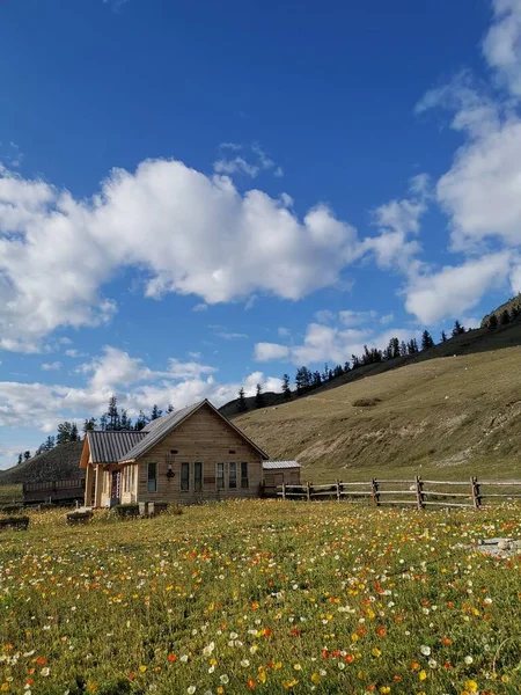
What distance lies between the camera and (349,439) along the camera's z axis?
70.1 m

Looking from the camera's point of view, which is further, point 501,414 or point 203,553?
point 501,414

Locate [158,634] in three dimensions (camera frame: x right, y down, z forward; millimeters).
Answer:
(-1546, 4323, 7770)

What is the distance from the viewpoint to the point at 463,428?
57.2m

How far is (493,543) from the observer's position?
1139 centimetres

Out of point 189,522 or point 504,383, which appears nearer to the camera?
point 189,522

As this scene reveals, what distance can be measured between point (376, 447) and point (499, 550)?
55265 mm

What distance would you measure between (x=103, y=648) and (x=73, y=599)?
9.49 feet

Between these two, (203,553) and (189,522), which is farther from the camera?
(189,522)

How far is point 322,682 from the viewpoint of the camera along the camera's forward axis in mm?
5469

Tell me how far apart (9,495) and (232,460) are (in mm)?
42729

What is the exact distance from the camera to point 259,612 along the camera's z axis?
814cm

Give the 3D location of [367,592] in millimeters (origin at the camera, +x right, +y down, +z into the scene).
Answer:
(1732, 3960, 8328)

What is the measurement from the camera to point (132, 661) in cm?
673

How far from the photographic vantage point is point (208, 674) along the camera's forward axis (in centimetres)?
604

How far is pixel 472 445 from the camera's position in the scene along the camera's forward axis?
51.5m

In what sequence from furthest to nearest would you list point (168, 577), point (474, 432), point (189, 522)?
point (474, 432), point (189, 522), point (168, 577)

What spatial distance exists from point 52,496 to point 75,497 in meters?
2.18

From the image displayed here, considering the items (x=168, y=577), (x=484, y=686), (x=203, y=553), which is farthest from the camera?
(x=203, y=553)

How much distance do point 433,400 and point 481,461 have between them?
29.2 m

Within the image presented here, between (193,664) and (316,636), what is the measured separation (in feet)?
5.34

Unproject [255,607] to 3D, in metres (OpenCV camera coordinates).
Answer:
(-0.08, 4.12, 8.17)

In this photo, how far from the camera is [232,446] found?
133 ft
